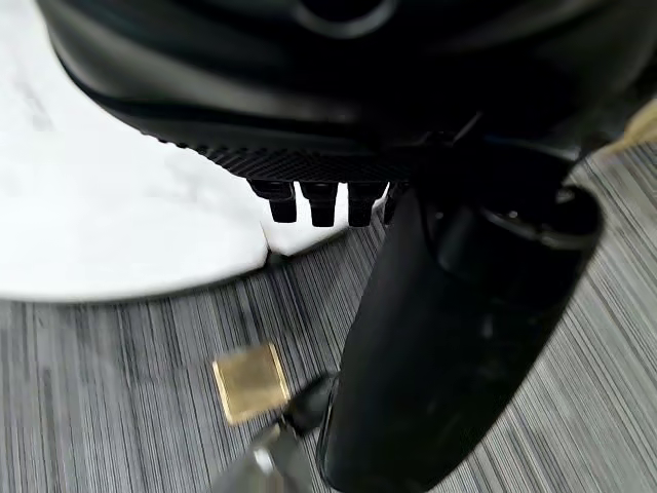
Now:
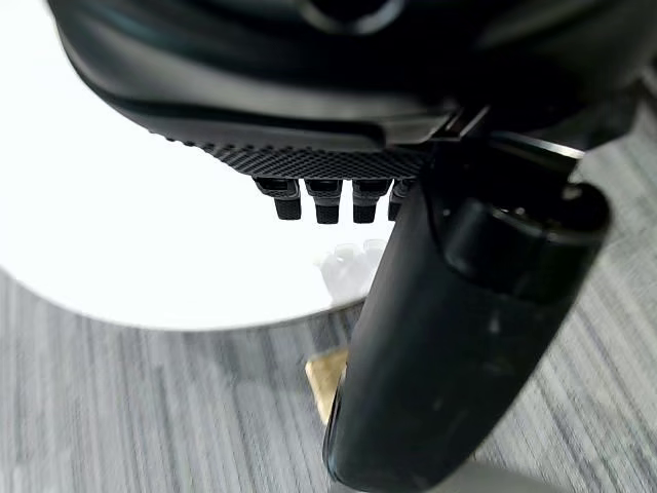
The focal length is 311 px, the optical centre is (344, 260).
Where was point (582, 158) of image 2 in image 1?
hidden
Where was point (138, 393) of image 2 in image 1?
[21, 395]
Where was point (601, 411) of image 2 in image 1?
hidden
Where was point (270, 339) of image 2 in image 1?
[175, 338]
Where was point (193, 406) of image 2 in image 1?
[83, 408]
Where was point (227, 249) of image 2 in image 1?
[94, 222]
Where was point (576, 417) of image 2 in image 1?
hidden
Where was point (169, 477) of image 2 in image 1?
[51, 483]
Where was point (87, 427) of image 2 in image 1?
out of view
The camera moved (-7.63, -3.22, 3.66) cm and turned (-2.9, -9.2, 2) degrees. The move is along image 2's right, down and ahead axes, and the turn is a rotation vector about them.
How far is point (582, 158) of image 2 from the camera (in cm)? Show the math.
Same point in image 1: hidden, so can't triangulate
Depth by eye ~ 66.8 cm
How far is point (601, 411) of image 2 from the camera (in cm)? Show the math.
Same point in image 1: hidden, so can't triangulate
Depth by eye ~ 53.4 cm
